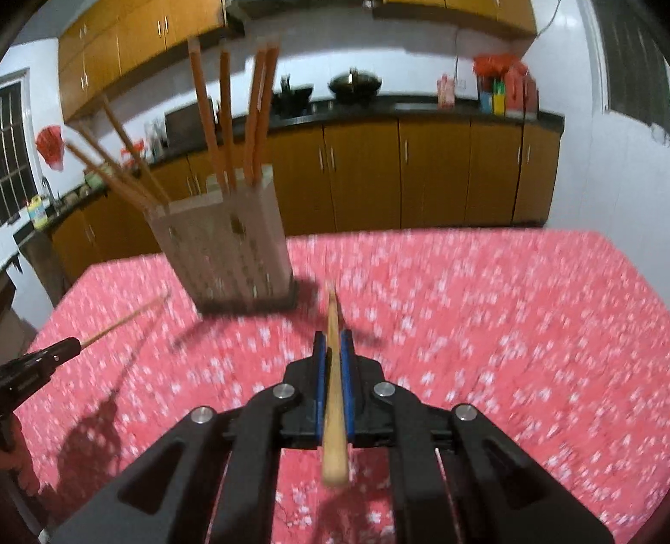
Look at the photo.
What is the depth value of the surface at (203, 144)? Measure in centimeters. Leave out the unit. 117.6
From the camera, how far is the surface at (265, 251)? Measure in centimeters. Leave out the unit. 24.5
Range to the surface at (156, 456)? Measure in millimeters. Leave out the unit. 42
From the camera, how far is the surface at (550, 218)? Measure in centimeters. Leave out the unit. 143.3
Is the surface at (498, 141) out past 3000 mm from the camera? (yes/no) no
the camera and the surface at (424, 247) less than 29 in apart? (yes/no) yes
